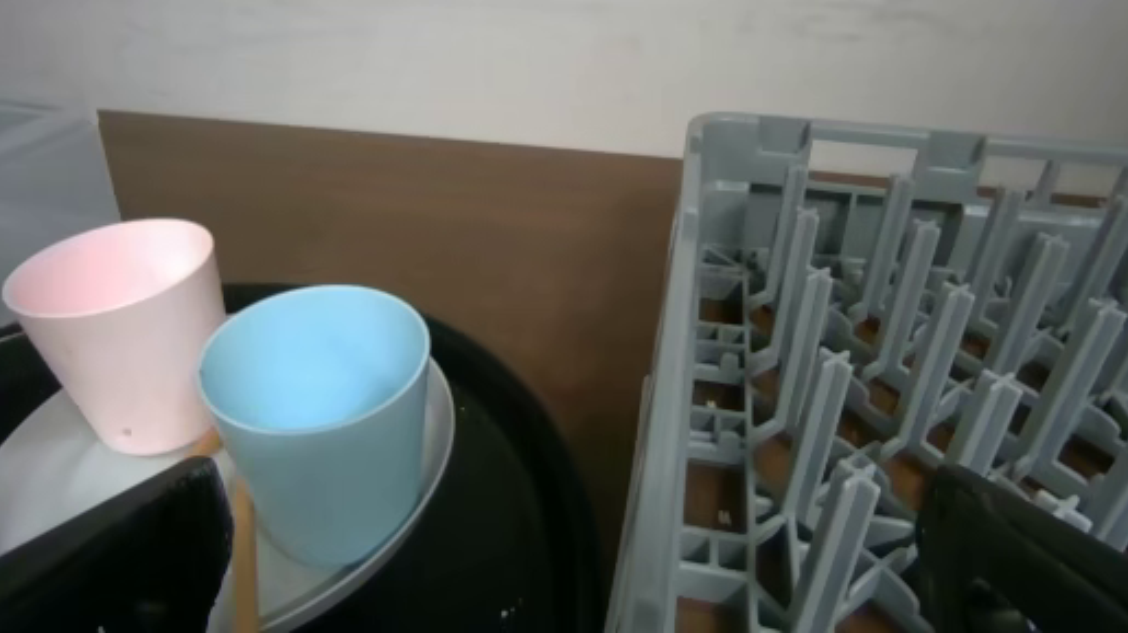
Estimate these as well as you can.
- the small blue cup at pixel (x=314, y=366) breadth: 6.7 cm
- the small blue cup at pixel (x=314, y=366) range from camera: 27.9 cm
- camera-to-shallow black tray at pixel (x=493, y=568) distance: 26.8 cm
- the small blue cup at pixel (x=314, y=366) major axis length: 9.9 cm
